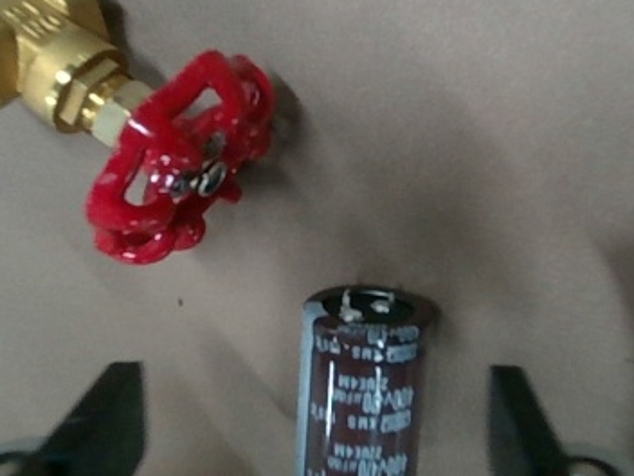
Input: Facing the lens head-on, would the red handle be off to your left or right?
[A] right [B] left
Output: A
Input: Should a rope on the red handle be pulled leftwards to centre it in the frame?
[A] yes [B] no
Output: B
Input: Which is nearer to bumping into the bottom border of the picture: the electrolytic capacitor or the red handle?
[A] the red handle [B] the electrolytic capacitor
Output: B
